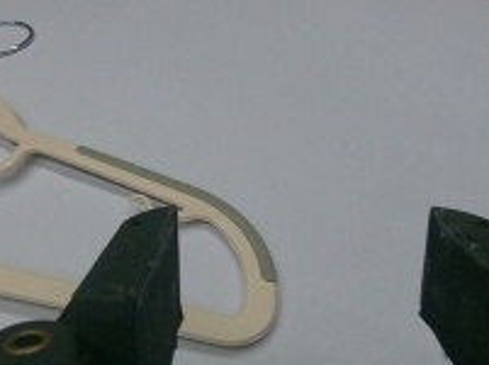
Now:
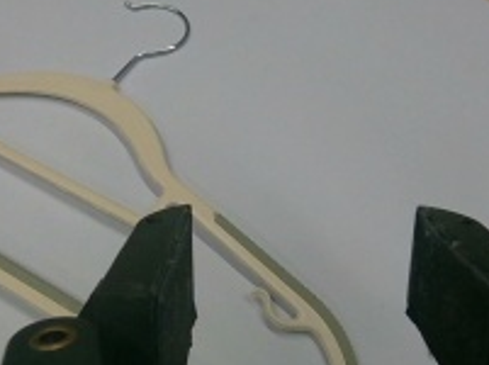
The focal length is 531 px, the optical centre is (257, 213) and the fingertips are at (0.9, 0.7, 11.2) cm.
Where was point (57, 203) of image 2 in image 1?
out of view
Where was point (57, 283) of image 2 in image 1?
out of view
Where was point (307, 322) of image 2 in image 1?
[196, 211]
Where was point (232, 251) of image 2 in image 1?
[101, 174]
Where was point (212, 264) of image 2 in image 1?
[76, 189]
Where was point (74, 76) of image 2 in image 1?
out of view
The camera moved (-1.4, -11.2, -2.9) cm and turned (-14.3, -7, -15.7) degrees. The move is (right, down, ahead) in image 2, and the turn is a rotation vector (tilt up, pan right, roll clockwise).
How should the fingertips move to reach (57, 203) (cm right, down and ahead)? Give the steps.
Match in image 1: out of view, so can't triangulate
Depth ≈ 27.6 cm
Right of the camera = (x - centre x) × depth / focal length = (57 - 257) × 27.6 / 531 = -10.4 cm
Down from the camera = (y - centre y) × depth / focal length = (203 - 213) × 27.6 / 531 = -0.5 cm
From the fingertips = (right, down, depth) - fingertips = (-10.4, -0.5, 27.6) - (0.9, 0.7, 11.2) = (-11.3, -1.2, 16.4) cm
If I closed now, would that point be between the fingertips? no
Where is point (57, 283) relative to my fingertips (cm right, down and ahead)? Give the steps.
Match in image 1: out of view, so can't triangulate
Depth ≈ 25.5 cm
Right of the camera = (x - centre x) × depth / focal length = (57 - 257) × 25.5 / 531 = -9.6 cm
Down from the camera = (y - centre y) × depth / focal length = (283 - 213) × 25.5 / 531 = 3.4 cm
From the fingertips = (right, down, depth) - fingertips = (-9.6, 3.4, 25.5) - (0.9, 0.7, 11.2) = (-10.5, 2.7, 14.3) cm
If I closed now, would that point be between the fingertips? no
